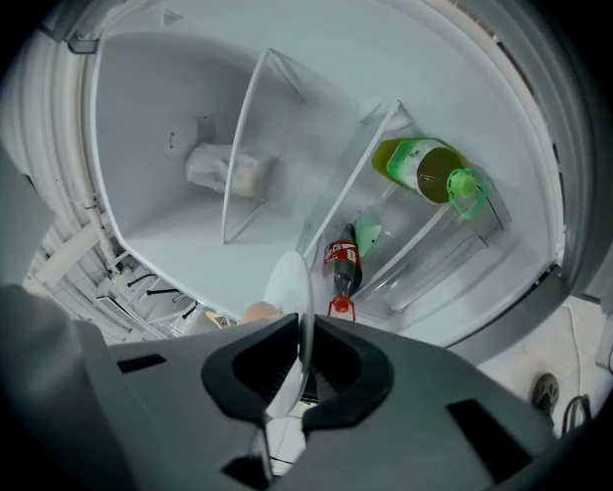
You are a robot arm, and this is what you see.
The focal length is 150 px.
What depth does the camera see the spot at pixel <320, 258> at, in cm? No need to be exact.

48 centimeters

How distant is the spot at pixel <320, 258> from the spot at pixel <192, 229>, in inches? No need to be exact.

15 inches

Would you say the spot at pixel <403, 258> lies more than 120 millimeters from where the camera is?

yes

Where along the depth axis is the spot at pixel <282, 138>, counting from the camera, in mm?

427 millimeters

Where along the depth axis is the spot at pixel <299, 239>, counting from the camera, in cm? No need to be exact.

50 centimeters

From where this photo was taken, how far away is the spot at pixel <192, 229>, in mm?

351 millimeters

